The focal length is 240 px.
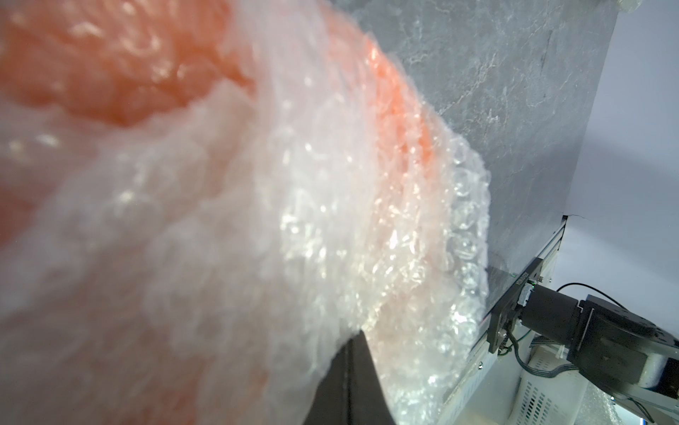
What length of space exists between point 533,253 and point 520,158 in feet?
0.731

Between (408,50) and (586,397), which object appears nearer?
(408,50)

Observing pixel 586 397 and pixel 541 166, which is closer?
pixel 541 166

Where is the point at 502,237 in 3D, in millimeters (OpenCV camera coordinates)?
(177, 29, 259)

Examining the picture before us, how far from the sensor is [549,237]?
17.93 inches

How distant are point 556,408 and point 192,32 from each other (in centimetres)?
82.7

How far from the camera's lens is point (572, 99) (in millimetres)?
335

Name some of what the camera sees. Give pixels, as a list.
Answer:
- bubble wrap (330, 220)

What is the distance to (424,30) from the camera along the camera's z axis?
11.1cm

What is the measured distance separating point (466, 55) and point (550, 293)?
0.342m

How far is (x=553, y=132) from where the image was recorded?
30.6cm

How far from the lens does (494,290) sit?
288 mm

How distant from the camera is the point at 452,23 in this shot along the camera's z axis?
0.405ft

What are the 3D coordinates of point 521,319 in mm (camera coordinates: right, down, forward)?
(261, 149, 340)

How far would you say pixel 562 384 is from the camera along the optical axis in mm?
516

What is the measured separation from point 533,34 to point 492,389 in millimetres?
484

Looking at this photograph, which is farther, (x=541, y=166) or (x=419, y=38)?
(x=541, y=166)

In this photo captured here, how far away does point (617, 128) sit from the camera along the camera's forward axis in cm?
45.0
